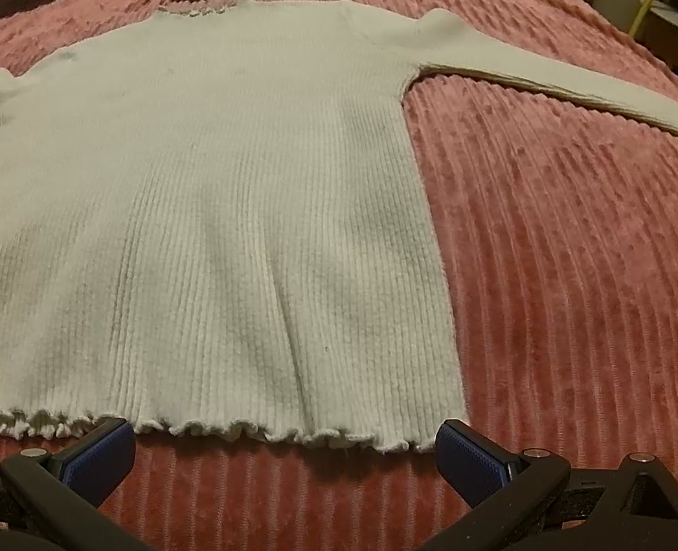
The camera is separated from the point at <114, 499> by 7.4 in.
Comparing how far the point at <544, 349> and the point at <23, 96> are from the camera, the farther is the point at <23, 96>.
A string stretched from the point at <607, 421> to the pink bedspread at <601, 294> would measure 2.9 in.
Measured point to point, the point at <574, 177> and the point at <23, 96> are 20.5 in apart.
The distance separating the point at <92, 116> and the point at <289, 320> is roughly 11.0 in.
